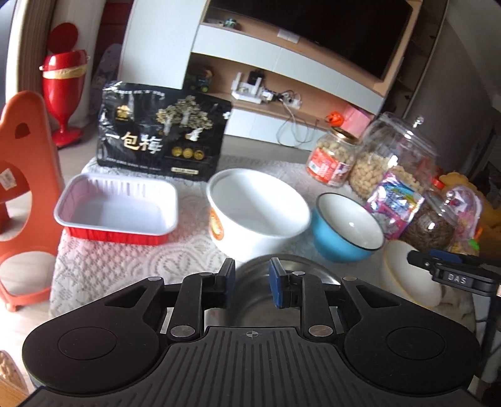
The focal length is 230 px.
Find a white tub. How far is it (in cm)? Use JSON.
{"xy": [257, 213], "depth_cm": 40.6}
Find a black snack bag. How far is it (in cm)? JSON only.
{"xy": [160, 131], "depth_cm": 36.5}
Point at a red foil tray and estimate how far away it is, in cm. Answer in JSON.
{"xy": [116, 210], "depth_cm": 31.5}
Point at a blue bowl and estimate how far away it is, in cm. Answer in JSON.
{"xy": [346, 229], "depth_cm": 42.6}
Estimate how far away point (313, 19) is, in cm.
130.6
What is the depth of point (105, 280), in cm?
22.8
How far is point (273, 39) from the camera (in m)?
1.431
